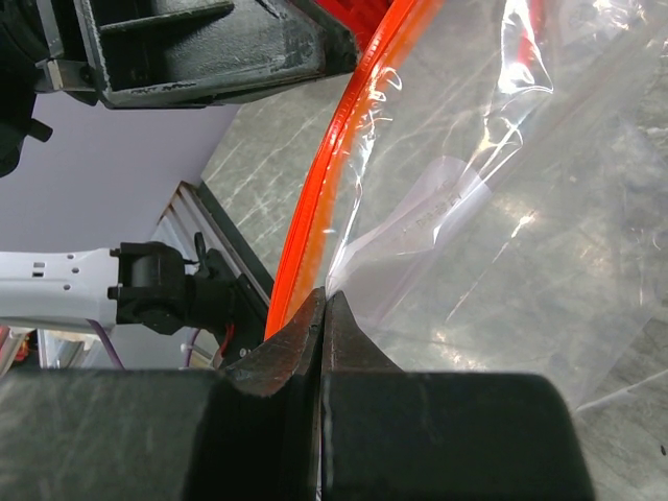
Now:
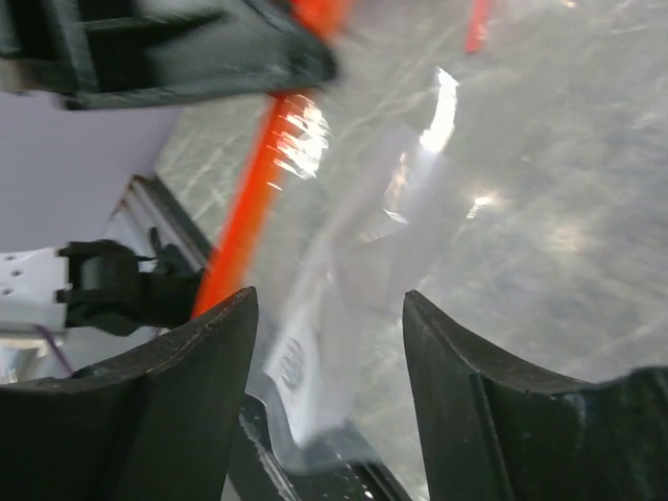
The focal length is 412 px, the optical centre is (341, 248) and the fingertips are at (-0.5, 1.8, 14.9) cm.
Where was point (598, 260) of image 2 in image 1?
[648, 285]
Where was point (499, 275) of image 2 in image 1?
[542, 295]
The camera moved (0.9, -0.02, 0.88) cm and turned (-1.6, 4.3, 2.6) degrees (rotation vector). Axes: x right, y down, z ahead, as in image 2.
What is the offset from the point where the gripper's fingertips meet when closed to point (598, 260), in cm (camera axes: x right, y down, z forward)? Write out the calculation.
Match in image 1: (648, 285)
Lens distortion: small
With the camera's turn undone = (648, 285) rotated by (1.6, -4.3, -2.6) degrees = (603, 259)
Parallax in x = 603 − 598 = 5 px, too small to triangulate
Depth ≈ 26.5 cm
Right of the camera ≈ 16.7 cm
Down from the camera ≈ 0.8 cm
From the fingertips = (right, down, depth) − fingertips = (16.7, 0.8, 26.5) − (-0.5, 1.8, 14.9) = (17.2, -1.0, 11.6) cm
Between the fingers? no
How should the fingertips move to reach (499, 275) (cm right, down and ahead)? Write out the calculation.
Match in image 1: (542, 295)
Lens distortion: small
With the camera's turn undone = (542, 295) rotated by (1.6, -4.3, -2.6) degrees = (506, 274)
Parallax in x = 506 − 499 = 7 px, too small to triangulate
Depth ≈ 30.1 cm
Right of the camera = (x − centre x) × depth / focal length = (499 − 341) × 30.1 / 412 = 11.5 cm
Down from the camera = (y − centre y) × depth / focal length = (275 − 248) × 30.1 / 412 = 2.0 cm
From the fingertips = (right, down, depth) − fingertips = (11.5, 2.0, 30.1) − (-0.5, 1.8, 14.9) = (12.0, 0.2, 15.2) cm
Between the fingers? no
